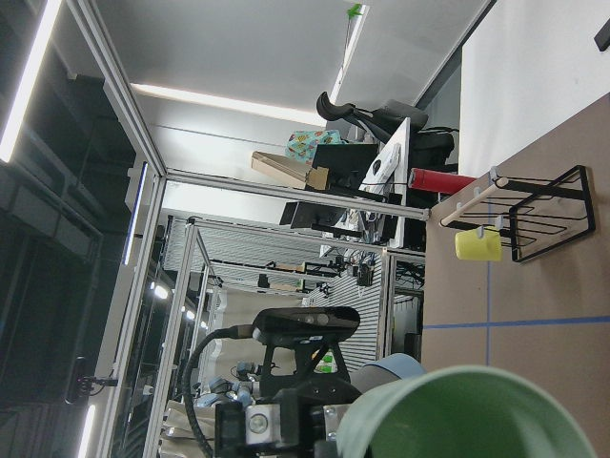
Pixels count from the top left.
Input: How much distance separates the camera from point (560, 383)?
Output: 80cm.
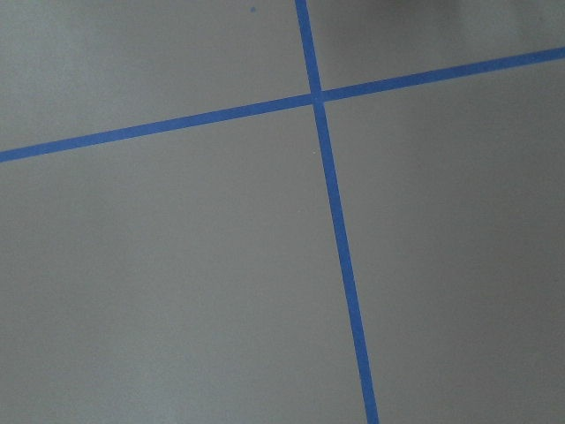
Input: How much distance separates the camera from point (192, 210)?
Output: 38cm.
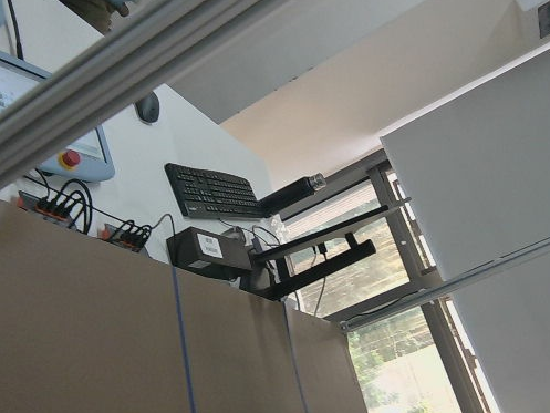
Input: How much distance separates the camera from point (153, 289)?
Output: 87cm.
